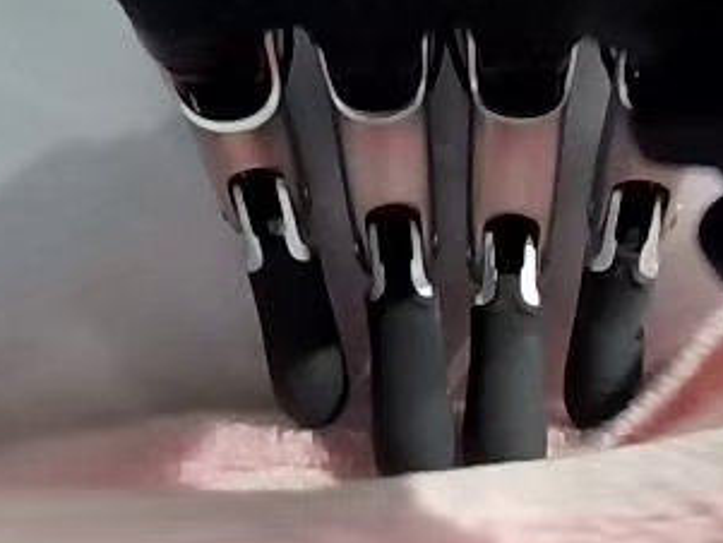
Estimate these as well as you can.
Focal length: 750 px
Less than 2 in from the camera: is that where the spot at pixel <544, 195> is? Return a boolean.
false
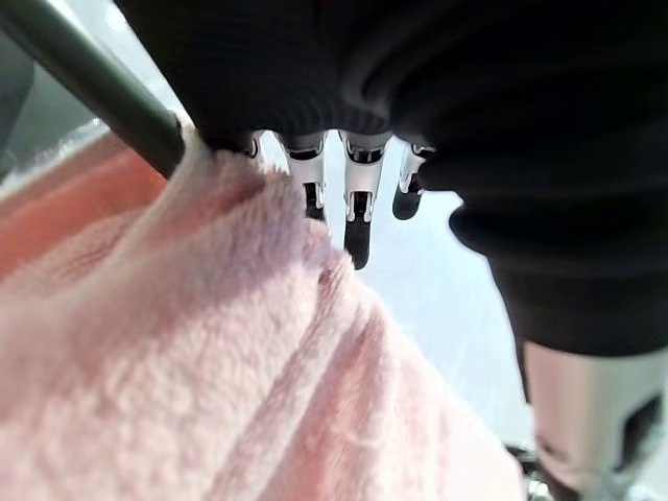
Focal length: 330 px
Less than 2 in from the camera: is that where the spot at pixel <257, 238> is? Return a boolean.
false
